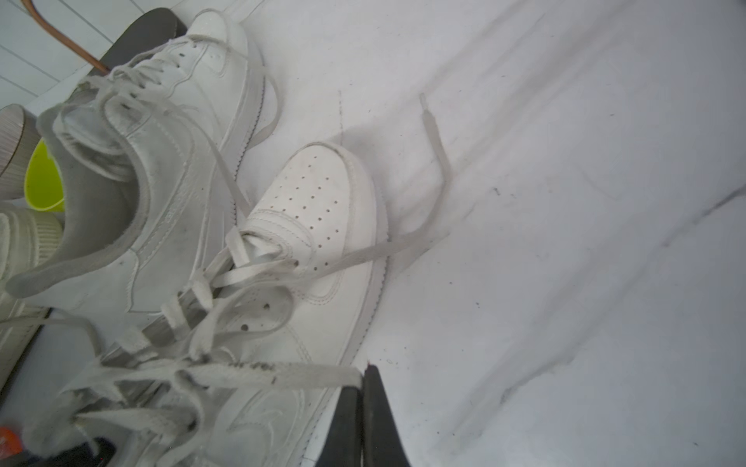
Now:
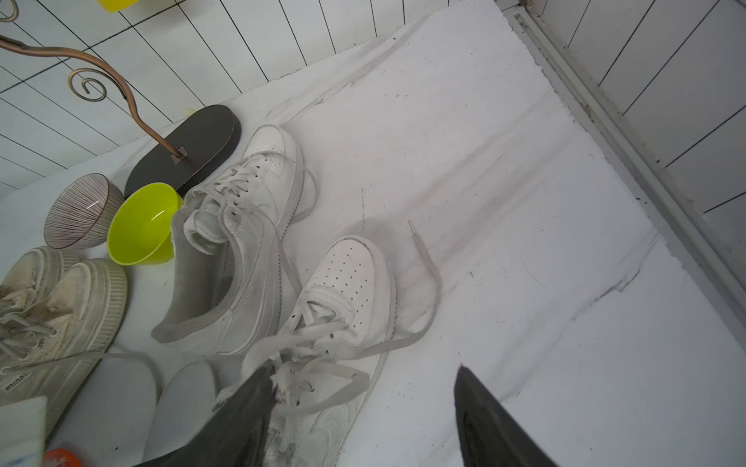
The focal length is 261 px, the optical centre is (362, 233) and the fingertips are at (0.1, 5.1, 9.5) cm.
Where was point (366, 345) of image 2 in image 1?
[335, 297]
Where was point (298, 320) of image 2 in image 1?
[223, 259]
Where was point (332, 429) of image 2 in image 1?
[275, 420]
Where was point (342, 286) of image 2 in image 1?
[297, 210]
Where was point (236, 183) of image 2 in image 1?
[141, 70]
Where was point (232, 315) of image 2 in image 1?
[137, 258]
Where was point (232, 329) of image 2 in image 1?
[144, 278]
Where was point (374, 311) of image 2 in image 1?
[348, 247]
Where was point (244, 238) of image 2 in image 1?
[149, 145]
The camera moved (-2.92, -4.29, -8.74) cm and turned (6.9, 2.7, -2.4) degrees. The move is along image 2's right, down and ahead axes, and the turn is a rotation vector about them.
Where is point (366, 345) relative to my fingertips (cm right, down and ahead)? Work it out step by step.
Same point in image 1: (335, 297)
Lens distortion: small
Without the rotation = (335, 297) rotated by (-6.9, -2.7, 2.4) degrees = (318, 331)
Disparity in x = 318 - 366 = -48 px
Pixels from centre = 318 - 362 = -44 px
Depth = (focal length · move right - pixels from centre · move ahead) / disparity = (261 · (-2.92) - (-44) · (-8.74)) / (-48) = (-762.12 - 384.56) / (-48) = -1146.68 / (-48) = 23.9 cm
Right of the camera ≈ 0.3 cm
Down from the camera ≈ 9.5 cm
From the fingertips = (right, down, depth) - fingertips = (0.3, 9.5, 23.9) - (0.1, 5.1, 9.5) = (0.2, 4.4, 14.4) cm
Between the fingers? no
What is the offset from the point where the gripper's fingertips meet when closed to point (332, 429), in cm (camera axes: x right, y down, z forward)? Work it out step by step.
Same point in image 1: (275, 420)
Lens distortion: small
Without the rotation = (275, 420) rotated by (-6.9, -2.7, 2.4) degrees = (242, 472)
Disparity in x = 242 - 332 = -90 px
Pixels from centre = 242 - 362 = -120 px
Depth = (focal length · move right - pixels from centre · move ahead) / disparity = (261 · (-2.92) - (-120) · (-8.74)) / (-90) = (-762.12 - 1048.8) / (-90) = -1810.92 / (-90) = 20.1 cm
Right of the camera ≈ -2.3 cm
Down from the camera ≈ 14.0 cm
From the fingertips = (right, down, depth) - fingertips = (-2.3, 14.0, 20.1) - (0.1, 5.1, 9.5) = (-2.4, 8.9, 10.6) cm
Between the fingers? no
